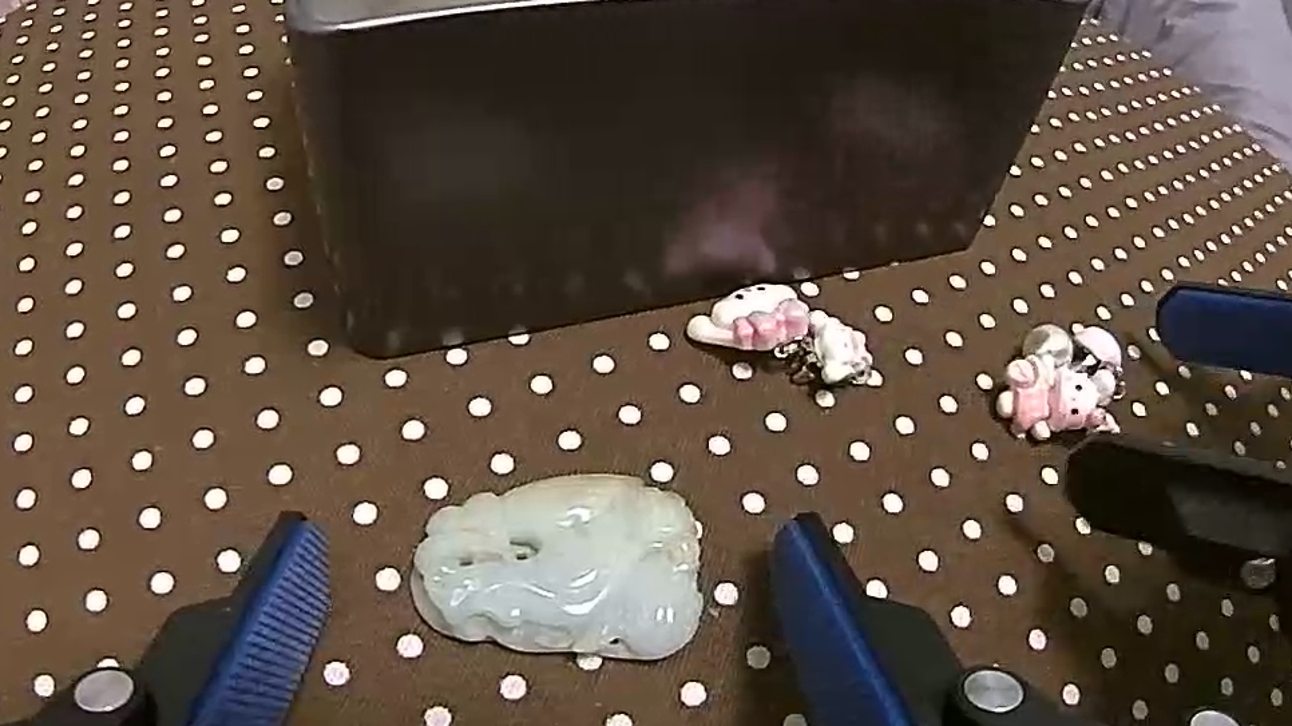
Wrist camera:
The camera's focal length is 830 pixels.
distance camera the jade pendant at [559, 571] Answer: Roughly 11.7 centimeters
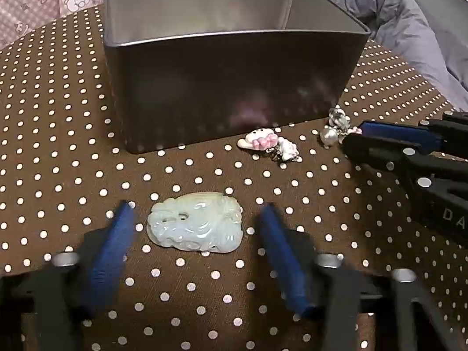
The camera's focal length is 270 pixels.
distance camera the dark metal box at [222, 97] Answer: Roughly 13.0 centimeters
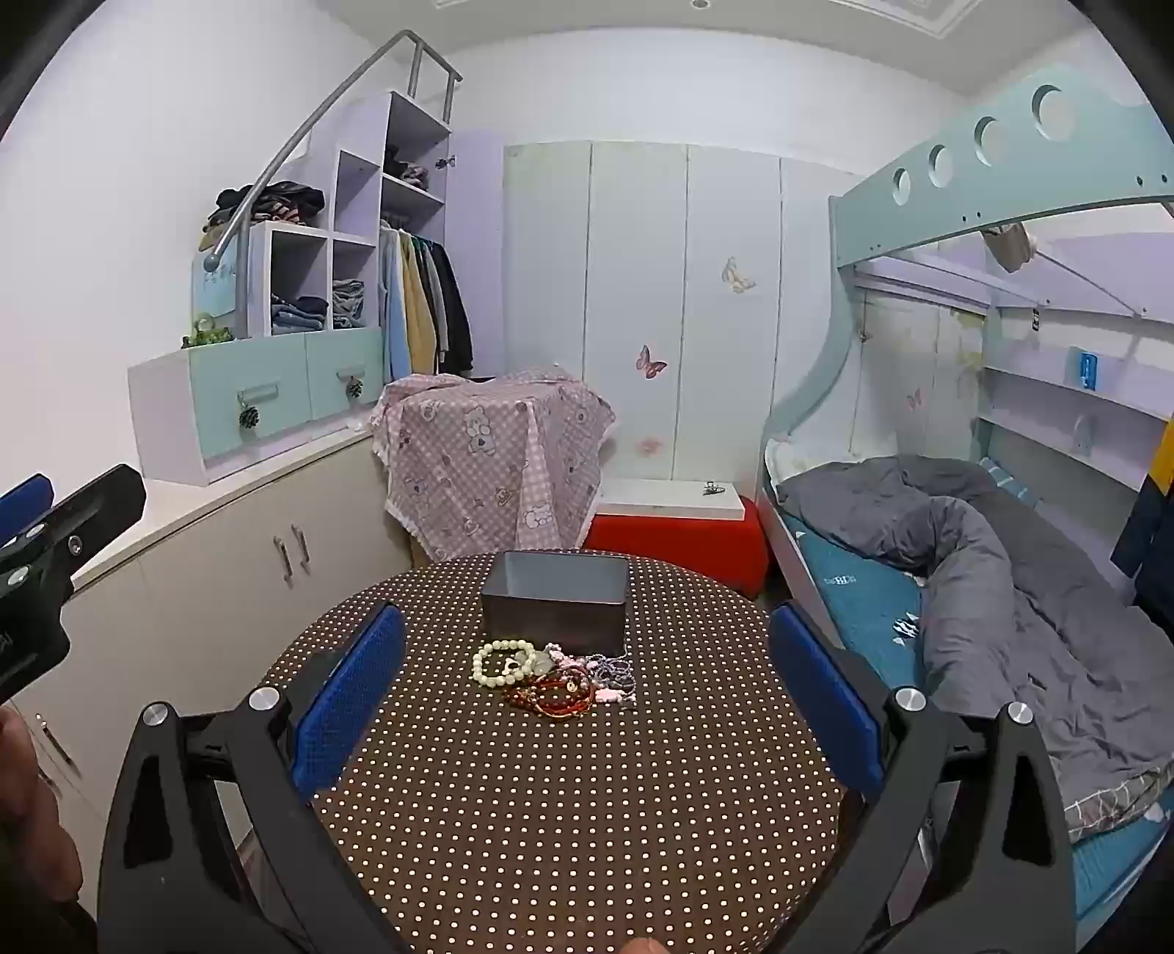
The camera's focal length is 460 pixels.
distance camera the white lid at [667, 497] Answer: Roughly 172.9 centimeters
